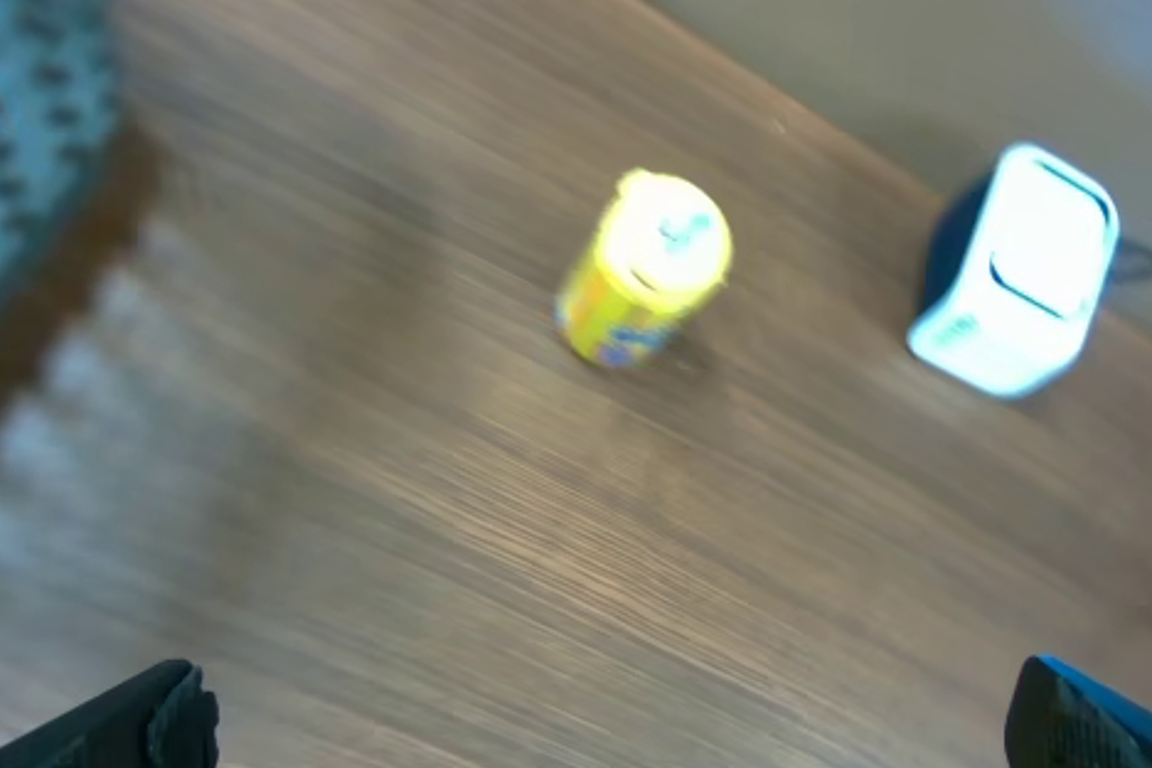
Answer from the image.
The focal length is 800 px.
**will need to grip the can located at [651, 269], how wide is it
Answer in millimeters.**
59

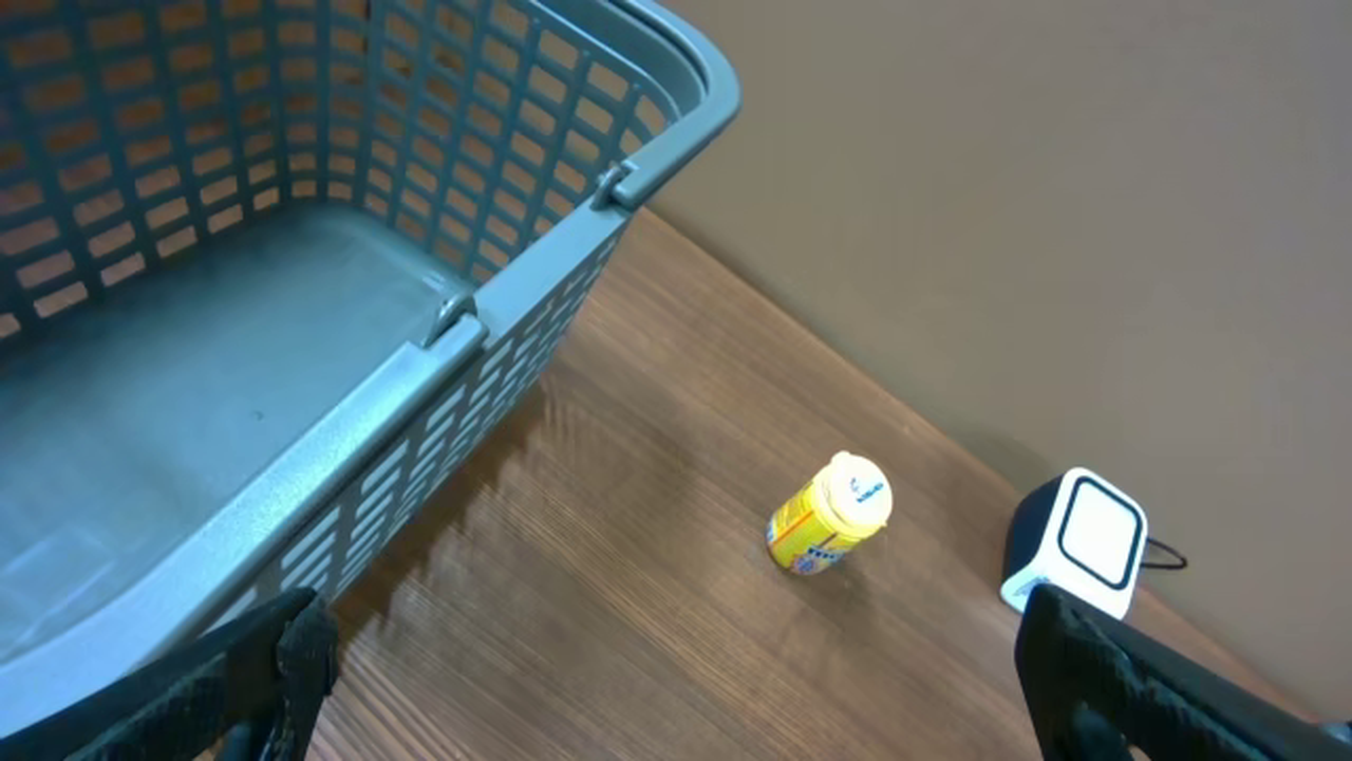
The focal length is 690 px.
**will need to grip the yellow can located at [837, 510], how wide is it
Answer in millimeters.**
52

